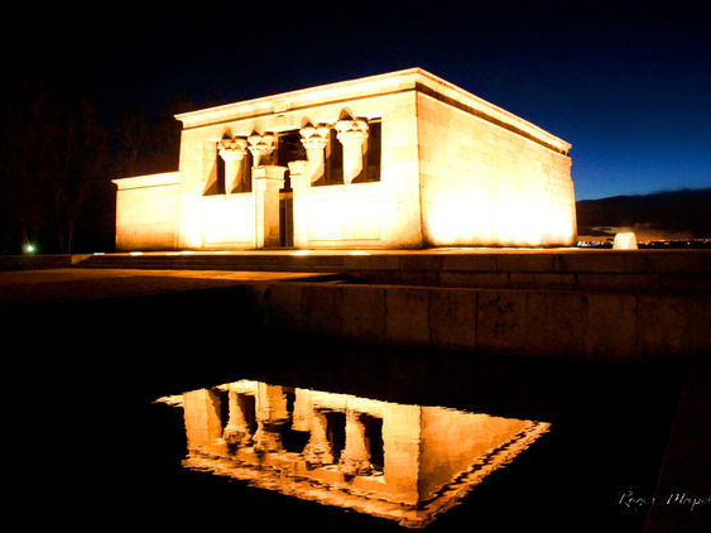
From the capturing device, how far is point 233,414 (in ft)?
13.8

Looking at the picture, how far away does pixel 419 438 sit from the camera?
363 cm

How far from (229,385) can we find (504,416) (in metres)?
2.56

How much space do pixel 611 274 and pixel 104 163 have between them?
29936 millimetres

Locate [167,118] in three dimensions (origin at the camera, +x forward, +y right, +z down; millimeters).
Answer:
(36287, -12978, -10240)

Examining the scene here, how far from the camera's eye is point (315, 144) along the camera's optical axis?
16012 millimetres

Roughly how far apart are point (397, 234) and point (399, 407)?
10199 millimetres

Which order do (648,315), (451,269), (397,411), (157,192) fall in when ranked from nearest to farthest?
1. (397,411)
2. (648,315)
3. (451,269)
4. (157,192)

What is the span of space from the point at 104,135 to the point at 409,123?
2274 centimetres

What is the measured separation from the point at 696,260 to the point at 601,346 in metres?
2.27

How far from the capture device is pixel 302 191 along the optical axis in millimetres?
16104

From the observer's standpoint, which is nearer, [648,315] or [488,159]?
[648,315]

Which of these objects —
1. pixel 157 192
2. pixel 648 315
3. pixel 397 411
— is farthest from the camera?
pixel 157 192

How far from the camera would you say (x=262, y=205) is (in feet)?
55.7

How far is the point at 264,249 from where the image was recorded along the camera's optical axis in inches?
670

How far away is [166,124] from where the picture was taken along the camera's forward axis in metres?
36.0

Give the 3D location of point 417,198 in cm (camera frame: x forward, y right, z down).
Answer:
(1406, 167, -182)

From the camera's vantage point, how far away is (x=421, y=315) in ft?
21.6

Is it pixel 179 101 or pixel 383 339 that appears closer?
pixel 383 339

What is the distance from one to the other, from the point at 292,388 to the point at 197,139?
16388 mm

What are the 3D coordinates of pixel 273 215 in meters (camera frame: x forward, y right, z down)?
(17.15, -2.68, -1.67)

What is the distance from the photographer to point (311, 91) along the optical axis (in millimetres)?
16240

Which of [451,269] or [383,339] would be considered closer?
[383,339]
